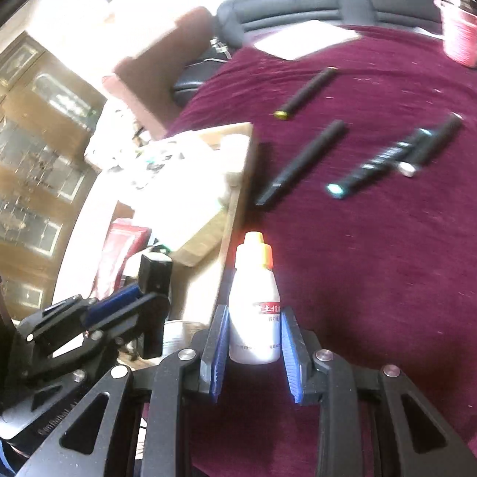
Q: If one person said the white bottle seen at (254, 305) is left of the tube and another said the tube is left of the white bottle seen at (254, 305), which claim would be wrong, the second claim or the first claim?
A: the first claim
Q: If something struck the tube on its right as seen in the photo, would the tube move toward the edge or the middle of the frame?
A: the edge
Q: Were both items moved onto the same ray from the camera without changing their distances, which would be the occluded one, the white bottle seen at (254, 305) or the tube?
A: the tube
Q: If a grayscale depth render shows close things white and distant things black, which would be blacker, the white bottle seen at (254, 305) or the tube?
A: the tube
